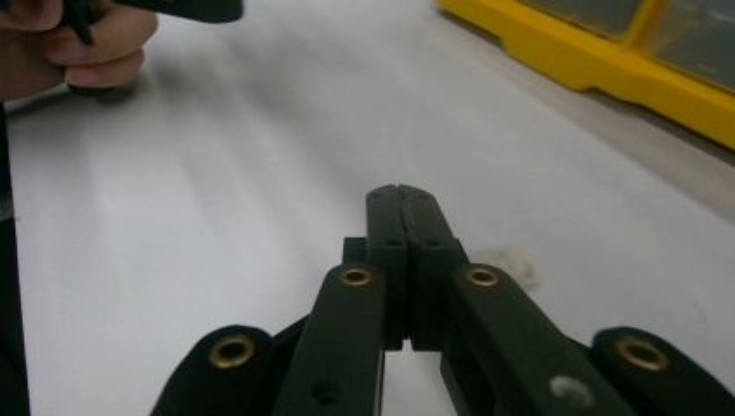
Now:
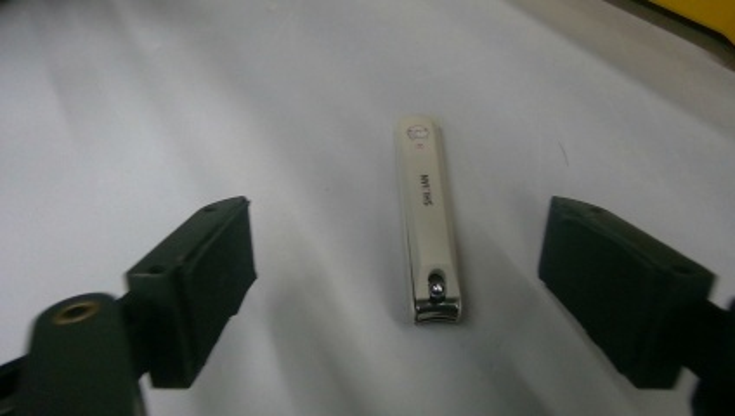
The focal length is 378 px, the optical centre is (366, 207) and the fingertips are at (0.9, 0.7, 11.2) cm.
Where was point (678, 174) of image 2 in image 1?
out of view
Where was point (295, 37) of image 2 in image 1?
[409, 161]
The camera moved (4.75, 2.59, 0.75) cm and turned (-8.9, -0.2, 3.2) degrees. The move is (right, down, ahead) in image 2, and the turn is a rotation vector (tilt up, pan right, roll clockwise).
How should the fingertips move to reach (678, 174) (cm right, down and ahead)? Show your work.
Match in image 1: out of view, so can't triangulate
Depth: about 12.1 cm
Right of the camera = (x - centre x) * depth / focal length = (678 - 366) * 12.1 / 378 = 10.0 cm
Down from the camera = (y - centre y) * depth / focal length = (174 - 207) * 12.1 / 378 = -1.1 cm
From the fingertips = (right, down, depth) - fingertips = (10.0, -1.1, 12.1) - (0.9, 0.7, 11.2) = (9.1, -1.8, 0.9) cm
Between the fingers? no
